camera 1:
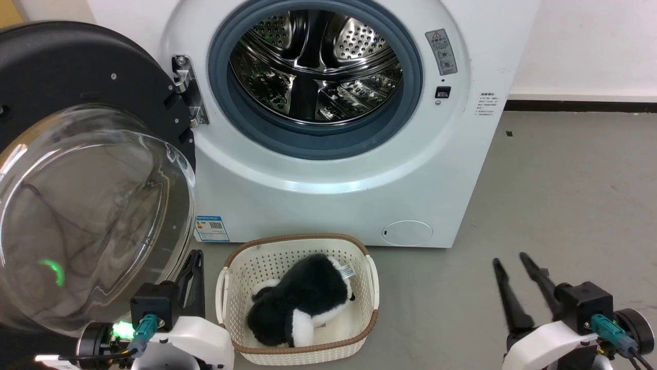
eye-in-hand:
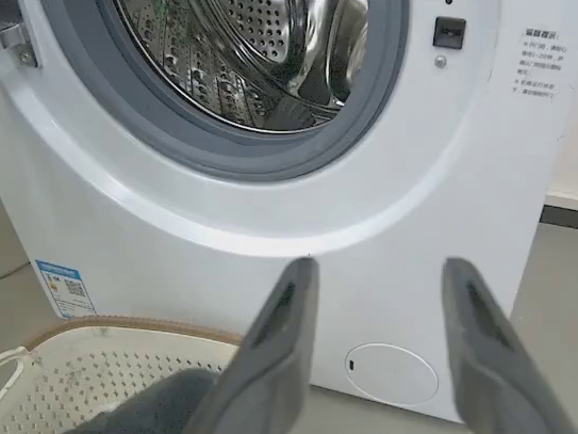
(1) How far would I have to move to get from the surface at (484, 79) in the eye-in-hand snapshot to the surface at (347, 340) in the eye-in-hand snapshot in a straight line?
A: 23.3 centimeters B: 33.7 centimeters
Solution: B
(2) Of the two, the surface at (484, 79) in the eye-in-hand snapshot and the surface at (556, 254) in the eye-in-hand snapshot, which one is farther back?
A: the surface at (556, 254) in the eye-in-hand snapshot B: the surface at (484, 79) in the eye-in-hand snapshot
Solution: A
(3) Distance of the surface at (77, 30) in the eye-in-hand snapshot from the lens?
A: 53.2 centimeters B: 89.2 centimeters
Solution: A
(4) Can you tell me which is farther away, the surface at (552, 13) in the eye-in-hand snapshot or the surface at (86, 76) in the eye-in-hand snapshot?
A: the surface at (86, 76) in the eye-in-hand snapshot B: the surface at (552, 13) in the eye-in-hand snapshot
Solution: A
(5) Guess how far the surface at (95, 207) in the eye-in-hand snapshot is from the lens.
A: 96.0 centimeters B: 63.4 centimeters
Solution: B
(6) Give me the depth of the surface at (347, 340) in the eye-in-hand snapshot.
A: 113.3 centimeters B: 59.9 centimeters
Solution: B
